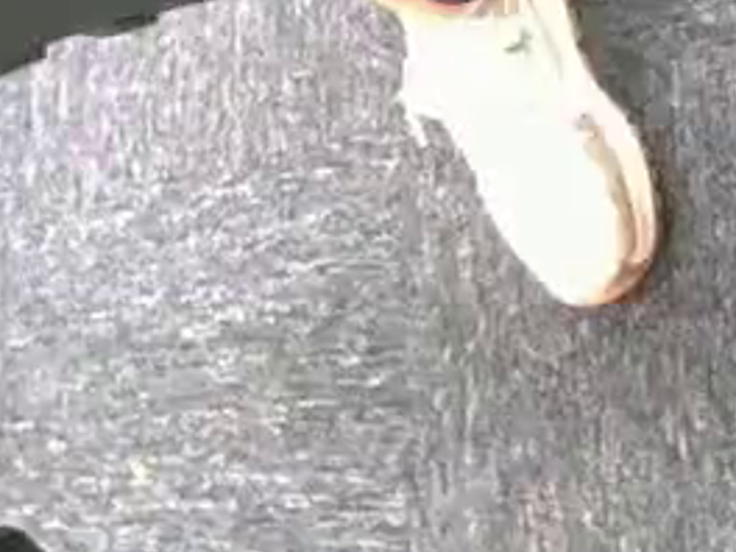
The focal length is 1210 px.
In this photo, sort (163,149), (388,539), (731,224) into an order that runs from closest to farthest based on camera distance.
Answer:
(731,224) < (388,539) < (163,149)

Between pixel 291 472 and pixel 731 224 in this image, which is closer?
pixel 731 224

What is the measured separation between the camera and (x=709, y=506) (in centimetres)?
64.2

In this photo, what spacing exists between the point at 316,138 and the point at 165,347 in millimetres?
214

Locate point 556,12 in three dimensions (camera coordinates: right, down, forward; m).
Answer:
(0.112, -0.158, 0.713)

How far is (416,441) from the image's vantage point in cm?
79.5

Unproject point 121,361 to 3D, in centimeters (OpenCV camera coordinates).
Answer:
(-18.5, 6.6, 101.3)

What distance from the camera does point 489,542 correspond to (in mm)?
749

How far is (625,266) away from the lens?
2.204ft

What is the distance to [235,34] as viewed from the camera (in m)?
0.95

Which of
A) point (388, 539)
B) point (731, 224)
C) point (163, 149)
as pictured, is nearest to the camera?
point (731, 224)

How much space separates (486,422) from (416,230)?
13.8cm

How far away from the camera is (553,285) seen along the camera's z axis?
0.70 metres

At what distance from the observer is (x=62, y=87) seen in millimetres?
1102

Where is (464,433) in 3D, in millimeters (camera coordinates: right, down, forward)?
(62, 99, 767)

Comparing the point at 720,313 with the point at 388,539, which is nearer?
the point at 720,313

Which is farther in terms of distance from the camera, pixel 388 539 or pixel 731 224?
pixel 388 539

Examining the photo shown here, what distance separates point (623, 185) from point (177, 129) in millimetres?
434

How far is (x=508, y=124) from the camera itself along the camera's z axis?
0.70 meters

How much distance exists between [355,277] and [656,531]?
284mm

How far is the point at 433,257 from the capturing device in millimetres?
795

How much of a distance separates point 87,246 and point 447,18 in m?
0.46

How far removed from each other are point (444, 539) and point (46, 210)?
50.6 cm
